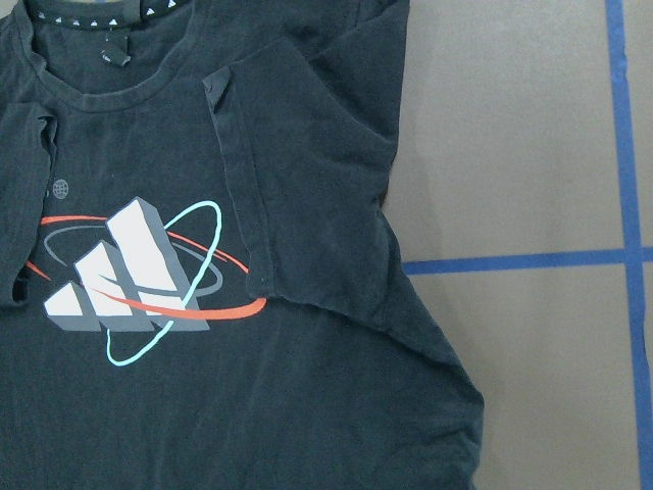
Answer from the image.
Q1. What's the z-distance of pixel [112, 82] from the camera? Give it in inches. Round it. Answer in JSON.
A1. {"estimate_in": 16}

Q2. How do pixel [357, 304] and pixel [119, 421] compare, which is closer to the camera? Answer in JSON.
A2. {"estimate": "pixel [357, 304]"}

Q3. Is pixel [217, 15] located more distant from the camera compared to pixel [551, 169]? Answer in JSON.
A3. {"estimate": true}

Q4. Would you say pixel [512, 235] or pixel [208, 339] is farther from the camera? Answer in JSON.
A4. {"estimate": "pixel [208, 339]"}

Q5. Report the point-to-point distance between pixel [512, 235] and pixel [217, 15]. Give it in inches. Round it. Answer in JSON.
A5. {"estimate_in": 11}

